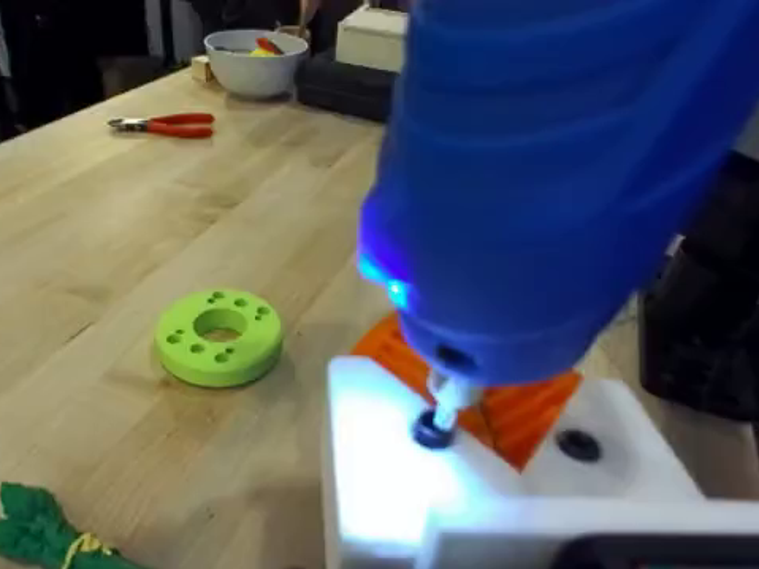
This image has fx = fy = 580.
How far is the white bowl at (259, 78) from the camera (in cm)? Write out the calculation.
Actual size: about 12.5 cm
Edges: (211, 64), (298, 64)
Apparent size = 298 - 211 = 87 px
Distance = focal length * actual size / apparent size = 580 * 12.5 / 87 = 83.3 cm
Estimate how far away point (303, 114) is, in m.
0.82
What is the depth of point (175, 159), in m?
0.68
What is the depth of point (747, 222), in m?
0.36
